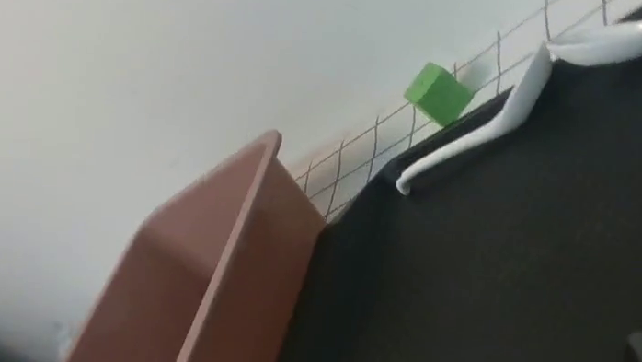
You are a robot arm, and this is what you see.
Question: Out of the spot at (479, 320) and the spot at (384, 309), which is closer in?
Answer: The spot at (479, 320).

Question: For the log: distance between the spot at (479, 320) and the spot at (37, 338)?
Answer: About 80.5 centimeters.

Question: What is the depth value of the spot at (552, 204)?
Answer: About 46.7 centimeters.

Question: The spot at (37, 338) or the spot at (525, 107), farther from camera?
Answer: The spot at (37, 338).

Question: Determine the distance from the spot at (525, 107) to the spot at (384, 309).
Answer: About 16.0 centimeters.

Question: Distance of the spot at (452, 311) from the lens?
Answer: About 48.1 centimeters.

